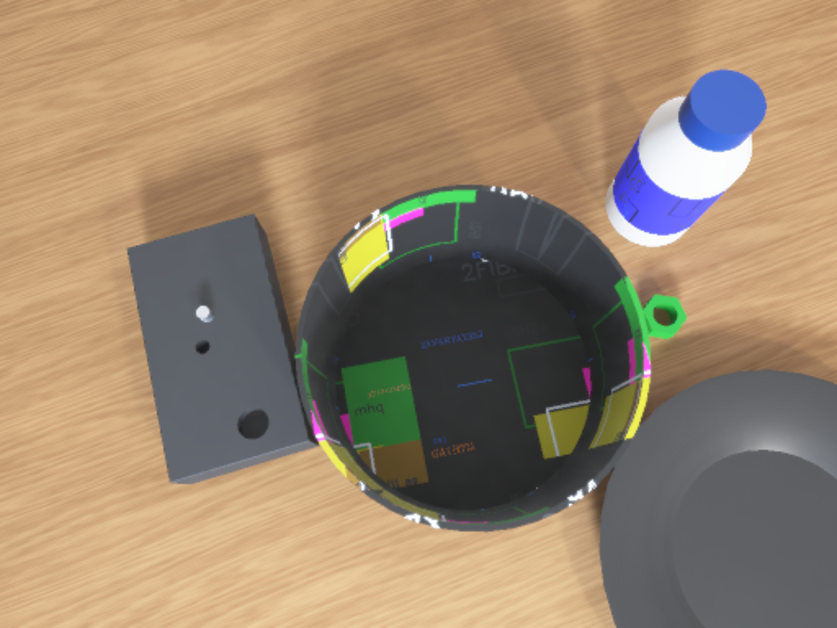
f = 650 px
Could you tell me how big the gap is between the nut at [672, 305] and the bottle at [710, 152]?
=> 0.030 metres.
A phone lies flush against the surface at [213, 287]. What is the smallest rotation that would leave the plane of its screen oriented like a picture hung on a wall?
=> 90 degrees.
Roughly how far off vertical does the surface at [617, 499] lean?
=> 76 degrees.
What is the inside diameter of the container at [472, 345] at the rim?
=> 0.133 metres.
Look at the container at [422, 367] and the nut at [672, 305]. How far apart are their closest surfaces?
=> 0.031 metres.
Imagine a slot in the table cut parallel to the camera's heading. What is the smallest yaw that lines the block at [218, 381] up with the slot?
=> 14 degrees.
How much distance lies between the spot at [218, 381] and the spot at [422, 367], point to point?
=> 0.097 metres.
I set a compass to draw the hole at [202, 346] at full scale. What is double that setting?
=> 0.007 metres.
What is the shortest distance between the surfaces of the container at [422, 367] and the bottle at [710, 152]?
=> 0.048 metres.
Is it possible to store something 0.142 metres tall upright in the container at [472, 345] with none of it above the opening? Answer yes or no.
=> No.
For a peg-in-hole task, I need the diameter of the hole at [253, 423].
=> 0.014 metres.
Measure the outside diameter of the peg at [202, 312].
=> 0.006 metres.
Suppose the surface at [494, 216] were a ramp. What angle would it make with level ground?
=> 88 degrees.
